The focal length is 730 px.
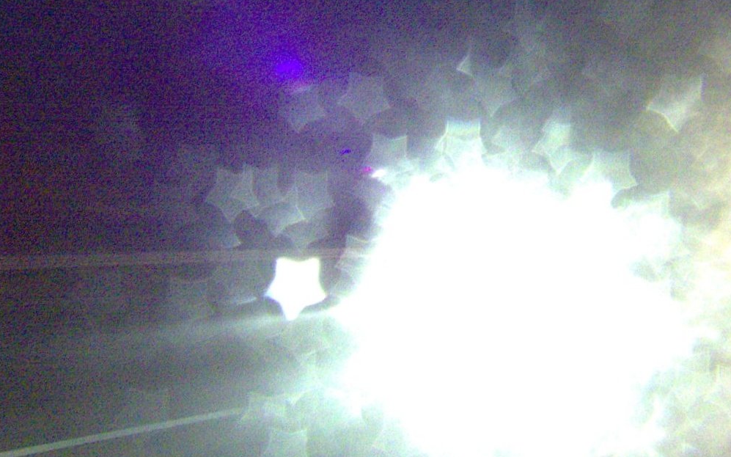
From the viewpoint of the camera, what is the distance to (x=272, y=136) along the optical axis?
29.8 m

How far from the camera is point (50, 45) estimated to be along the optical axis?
31.0 metres

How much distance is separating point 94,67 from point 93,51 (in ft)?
12.4

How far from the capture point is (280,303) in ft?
41.9

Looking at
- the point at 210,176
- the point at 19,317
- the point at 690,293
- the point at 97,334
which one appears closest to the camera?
the point at 690,293

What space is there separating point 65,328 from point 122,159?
786 inches

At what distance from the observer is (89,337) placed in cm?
898

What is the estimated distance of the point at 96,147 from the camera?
78.7 meters

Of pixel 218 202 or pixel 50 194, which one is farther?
pixel 218 202

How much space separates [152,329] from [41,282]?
9.96 m

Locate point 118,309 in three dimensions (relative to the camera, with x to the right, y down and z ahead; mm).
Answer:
(-3993, 1259, 12053)

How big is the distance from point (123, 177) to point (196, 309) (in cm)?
2113

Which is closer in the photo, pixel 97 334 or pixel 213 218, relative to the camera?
pixel 97 334

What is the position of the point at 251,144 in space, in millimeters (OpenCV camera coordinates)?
(-4325, -3110, 27989)

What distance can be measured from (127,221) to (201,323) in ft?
74.9

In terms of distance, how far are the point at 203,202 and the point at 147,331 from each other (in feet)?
68.1

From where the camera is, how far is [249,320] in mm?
10098

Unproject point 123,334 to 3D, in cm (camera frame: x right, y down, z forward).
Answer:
(-295, 123, 908)

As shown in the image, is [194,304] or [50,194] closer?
[194,304]

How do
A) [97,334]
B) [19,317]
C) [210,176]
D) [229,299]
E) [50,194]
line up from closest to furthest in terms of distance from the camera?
[97,334] → [19,317] → [229,299] → [50,194] → [210,176]

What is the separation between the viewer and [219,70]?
2884 cm

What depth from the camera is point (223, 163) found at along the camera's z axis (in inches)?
1278

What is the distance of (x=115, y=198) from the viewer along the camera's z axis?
2949 cm
